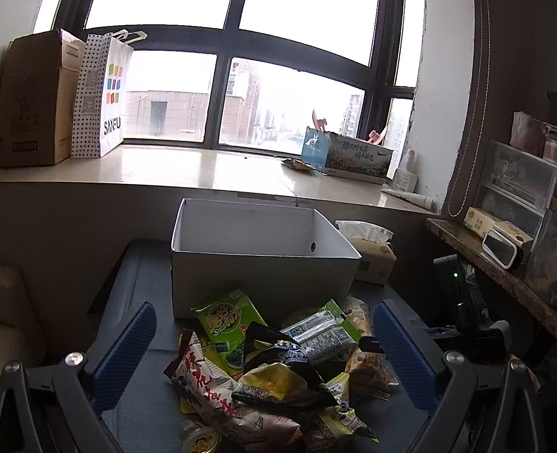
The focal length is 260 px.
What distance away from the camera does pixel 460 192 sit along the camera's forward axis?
75.5 cm

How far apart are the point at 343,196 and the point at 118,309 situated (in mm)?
602

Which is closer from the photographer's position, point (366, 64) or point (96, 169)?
point (96, 169)

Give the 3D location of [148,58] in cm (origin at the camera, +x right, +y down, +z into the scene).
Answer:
(-51.7, -68.2, 80.6)

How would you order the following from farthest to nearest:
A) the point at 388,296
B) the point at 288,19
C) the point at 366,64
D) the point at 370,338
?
the point at 366,64 > the point at 288,19 > the point at 388,296 > the point at 370,338

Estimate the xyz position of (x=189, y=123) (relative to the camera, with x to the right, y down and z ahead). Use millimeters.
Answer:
(-369, -432, 990)

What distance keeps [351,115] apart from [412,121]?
1.137 ft

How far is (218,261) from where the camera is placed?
33.7 cm

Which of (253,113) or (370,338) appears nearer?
(370,338)

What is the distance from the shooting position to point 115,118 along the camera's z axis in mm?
758

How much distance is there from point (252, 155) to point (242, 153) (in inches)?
1.81

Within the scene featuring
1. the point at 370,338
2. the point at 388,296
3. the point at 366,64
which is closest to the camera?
the point at 370,338

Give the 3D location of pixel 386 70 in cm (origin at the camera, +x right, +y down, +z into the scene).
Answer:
(52.9, -74.5, 102.4)

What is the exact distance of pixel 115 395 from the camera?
0.06m

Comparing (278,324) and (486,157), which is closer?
(278,324)

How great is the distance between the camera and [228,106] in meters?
1.00

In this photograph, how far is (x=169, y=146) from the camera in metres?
0.93

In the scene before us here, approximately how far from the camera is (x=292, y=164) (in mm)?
902

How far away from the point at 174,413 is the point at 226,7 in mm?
1253

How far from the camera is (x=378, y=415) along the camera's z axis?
260mm

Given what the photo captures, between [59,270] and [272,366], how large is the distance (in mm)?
622

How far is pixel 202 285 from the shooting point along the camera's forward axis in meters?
0.35

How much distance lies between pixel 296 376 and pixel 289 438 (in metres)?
0.06
